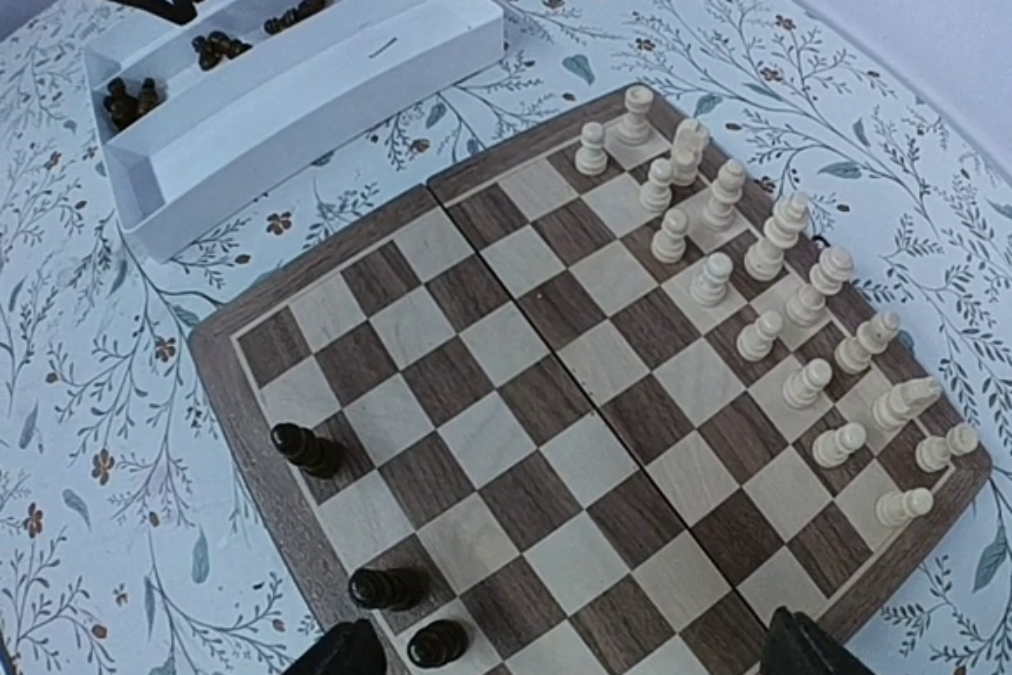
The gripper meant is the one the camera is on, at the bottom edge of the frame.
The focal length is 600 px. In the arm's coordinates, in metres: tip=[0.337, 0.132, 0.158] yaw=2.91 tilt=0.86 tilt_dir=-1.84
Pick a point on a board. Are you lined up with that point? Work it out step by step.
Board: pixel (607, 495)
Where the gripper would land if lowered vertically: (556, 623)
Offset right in the image ~ 0.021 m
Offset up in the image ~ 0.050 m
Image right, in the arm's axes = (cos(yaw), sin(yaw)) = (cos(2.91), sin(2.91)) = (-0.973, 0.230)
Image up, in the arm's axes = (-sin(yaw), cos(yaw)) = (-0.230, -0.973)
Move = offset right * image right + offset up * image up = 0.021 * (-0.973, 0.230) + 0.050 * (-0.230, -0.973) = (-0.032, -0.044) m
New position = tip + move = (0.337, 0.132) + (-0.032, -0.044) = (0.305, 0.088) m
Distance to move = sqrt((-0.032)**2 + (-0.044)**2) = 0.054 m
Lined up (within 0.02 m)? 0.054 >= 0.02, so no
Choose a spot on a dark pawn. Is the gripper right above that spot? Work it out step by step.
Dark pawn: pixel (317, 455)
Where the gripper would land if lowered vertically: (556, 623)
Offset right in the image ~ -0.091 m
Offset up in the image ~ 0.062 m
Image right, in the arm's axes = (cos(yaw), sin(yaw)) = (cos(2.91), sin(2.91)) = (-0.973, 0.230)
Image up, in the arm's axes = (-sin(yaw), cos(yaw)) = (-0.230, -0.973)
Move = offset right * image right + offset up * image up = -0.091 * (-0.973, 0.230) + 0.062 * (-0.230, -0.973) = (0.074, -0.081) m
New position = tip + move = (0.337, 0.132) + (0.074, -0.081) = (0.411, 0.051) m
Distance to move = sqrt(0.074**2 + (-0.081)**2) = 0.110 m
Lined up (within 0.02 m)? 0.110 >= 0.02, so no
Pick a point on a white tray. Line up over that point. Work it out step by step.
White tray: pixel (238, 125)
Where the gripper would land if lowered vertically: (556, 623)
Offset right in the image ~ -0.206 m
Offset up in the image ~ 0.288 m
Image right, in the arm's axes = (cos(yaw), sin(yaw)) = (cos(2.91), sin(2.91)) = (-0.973, 0.230)
Image up, in the arm's axes = (-sin(yaw), cos(yaw)) = (-0.230, -0.973)
Move = offset right * image right + offset up * image up = -0.206 * (-0.973, 0.230) + 0.288 * (-0.230, -0.973) = (0.134, -0.328) m
New position = tip + move = (0.337, 0.132) + (0.134, -0.328) = (0.471, -0.196) m
Distance to move = sqrt(0.134**2 + (-0.328)**2) = 0.354 m
Already lined up (within 0.02 m)? 0.354 >= 0.02, so no
